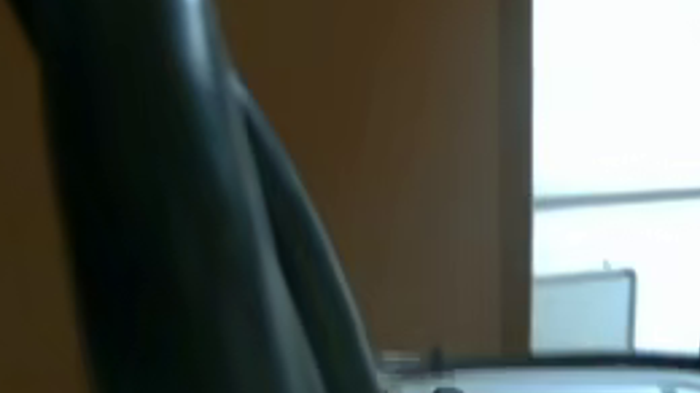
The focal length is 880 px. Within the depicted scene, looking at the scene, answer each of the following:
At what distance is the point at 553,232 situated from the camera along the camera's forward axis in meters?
2.565

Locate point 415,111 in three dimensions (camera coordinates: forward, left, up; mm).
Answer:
(802, -62, 79)

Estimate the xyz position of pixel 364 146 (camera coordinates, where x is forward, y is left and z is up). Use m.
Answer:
(0.802, -0.015, 0.046)

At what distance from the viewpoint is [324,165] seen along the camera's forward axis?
2.627ft

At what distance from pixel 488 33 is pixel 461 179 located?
13.8 centimetres

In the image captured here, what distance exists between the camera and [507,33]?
799mm

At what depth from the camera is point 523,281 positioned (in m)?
0.845

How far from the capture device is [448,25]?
2.592 feet

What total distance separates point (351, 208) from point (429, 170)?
80 millimetres

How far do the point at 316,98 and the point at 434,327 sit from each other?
246 millimetres

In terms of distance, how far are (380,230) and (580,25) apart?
184.4 cm

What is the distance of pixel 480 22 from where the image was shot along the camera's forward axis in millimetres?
793

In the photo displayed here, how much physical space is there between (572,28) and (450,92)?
1.794m

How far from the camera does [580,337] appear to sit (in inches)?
103.61

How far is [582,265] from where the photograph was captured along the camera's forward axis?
2590mm

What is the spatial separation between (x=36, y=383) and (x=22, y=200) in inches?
6.48

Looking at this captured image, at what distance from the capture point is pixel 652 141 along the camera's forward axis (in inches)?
100.33

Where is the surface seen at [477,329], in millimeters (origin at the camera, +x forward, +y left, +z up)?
(849, -124, -127)
